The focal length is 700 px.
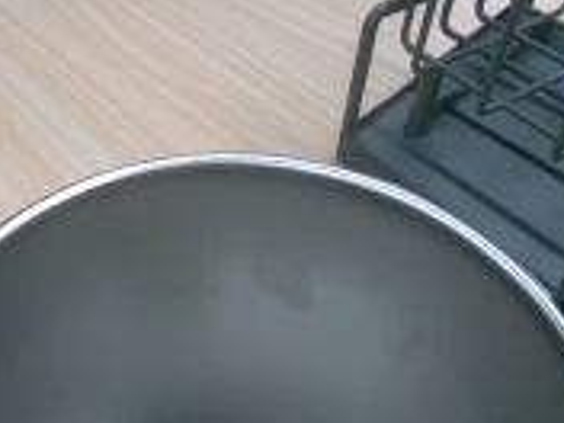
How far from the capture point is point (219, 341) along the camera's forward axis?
0.104 m

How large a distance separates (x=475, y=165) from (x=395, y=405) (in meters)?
0.173

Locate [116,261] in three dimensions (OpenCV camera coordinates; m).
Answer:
(-0.023, 0.007, 0.093)

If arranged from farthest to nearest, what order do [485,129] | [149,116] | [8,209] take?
1. [149,116]
2. [485,129]
3. [8,209]

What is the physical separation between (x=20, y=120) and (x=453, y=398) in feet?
0.784

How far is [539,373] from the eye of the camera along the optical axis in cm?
8.5

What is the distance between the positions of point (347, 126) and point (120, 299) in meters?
0.187

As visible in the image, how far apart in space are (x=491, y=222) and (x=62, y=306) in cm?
18.1

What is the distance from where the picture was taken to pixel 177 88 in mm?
310

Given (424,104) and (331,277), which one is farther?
(424,104)

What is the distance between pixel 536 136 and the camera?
262 mm

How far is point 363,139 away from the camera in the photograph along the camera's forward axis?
0.270m

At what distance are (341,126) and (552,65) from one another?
79 mm

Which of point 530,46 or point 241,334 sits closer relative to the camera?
point 241,334

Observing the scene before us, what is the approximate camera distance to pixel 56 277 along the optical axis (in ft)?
0.287

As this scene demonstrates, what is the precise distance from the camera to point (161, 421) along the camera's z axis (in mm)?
106

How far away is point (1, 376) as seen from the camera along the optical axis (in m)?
0.083

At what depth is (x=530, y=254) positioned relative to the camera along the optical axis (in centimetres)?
23.3

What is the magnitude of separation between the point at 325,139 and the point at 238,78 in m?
0.055

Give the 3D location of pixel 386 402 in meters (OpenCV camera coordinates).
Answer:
(0.014, 0.026, 0.098)

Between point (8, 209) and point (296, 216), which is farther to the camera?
point (8, 209)

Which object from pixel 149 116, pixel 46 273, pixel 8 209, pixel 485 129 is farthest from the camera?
pixel 149 116

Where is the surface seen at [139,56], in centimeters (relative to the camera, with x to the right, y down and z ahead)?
(-6.8, -7.3, 32.6)
